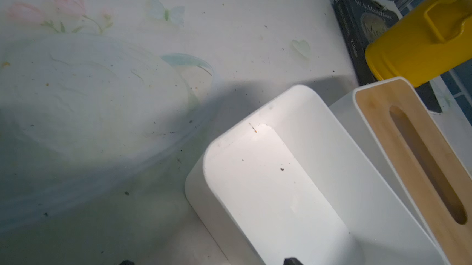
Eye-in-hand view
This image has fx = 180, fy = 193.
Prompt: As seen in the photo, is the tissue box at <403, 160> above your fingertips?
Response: Yes.

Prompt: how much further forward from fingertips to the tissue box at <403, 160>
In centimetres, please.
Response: Roughly 8.6cm.

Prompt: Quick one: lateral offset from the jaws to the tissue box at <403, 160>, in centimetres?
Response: Right: 17.6cm.

